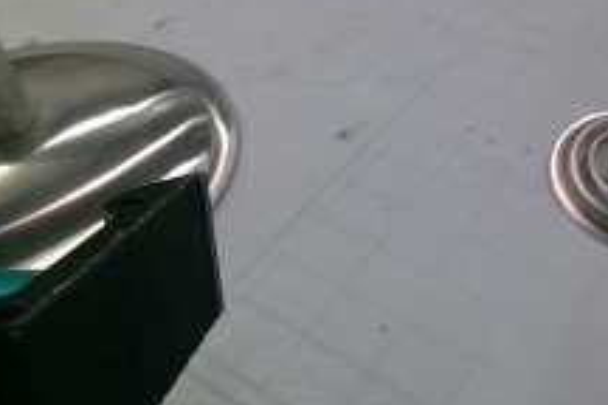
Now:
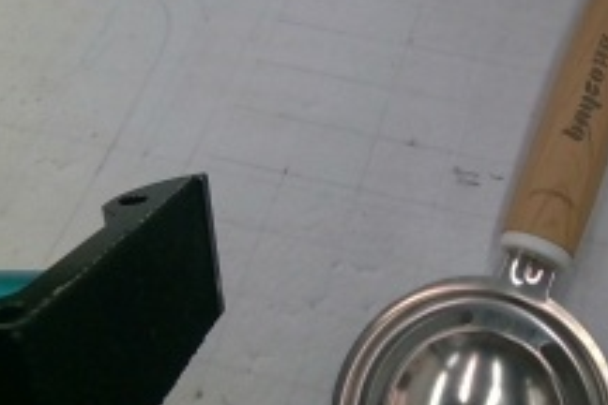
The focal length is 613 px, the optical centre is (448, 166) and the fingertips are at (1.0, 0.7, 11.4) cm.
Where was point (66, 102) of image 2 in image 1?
out of view
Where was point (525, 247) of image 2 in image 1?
out of view
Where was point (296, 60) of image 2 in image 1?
[544, 6]
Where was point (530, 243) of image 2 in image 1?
out of view
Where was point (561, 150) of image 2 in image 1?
out of view
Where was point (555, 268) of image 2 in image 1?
out of view
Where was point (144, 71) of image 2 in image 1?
out of view
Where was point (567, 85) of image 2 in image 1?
out of view
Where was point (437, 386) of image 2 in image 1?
out of view
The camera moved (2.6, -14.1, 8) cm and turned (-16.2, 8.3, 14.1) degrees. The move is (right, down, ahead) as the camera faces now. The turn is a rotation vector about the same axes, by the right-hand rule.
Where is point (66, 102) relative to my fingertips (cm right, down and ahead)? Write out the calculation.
In image 1: out of view, so can't triangulate
Depth by eye: about 20.0 cm
Right of the camera = (x - centre x) * depth / focal length = (66 - 448) * 20.0 / 613 = -12.5 cm
Down from the camera = (y - centre y) * depth / focal length = (102 - 166) * 20.0 / 613 = -2.1 cm
Offset = (right, down, depth) - fingertips = (-12.5, -2.1, 20.0) - (1.0, 0.7, 11.4) = (-13.5, -2.8, 8.6) cm
Would closing now pinch that exact spot? no
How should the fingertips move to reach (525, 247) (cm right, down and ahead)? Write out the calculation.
In image 1: out of view, so can't triangulate
Depth by eye: about 16.8 cm
Right of the camera = (x - centre x) * depth / focal length = (525 - 448) * 16.8 / 613 = 2.1 cm
Down from the camera = (y - centre y) * depth / focal length = (247 - 166) * 16.8 / 613 = 2.2 cm
Offset = (right, down, depth) - fingertips = (2.1, 2.2, 16.8) - (1.0, 0.7, 11.4) = (1.1, 1.5, 5.4) cm
Would closing now pinch that exact spot? no
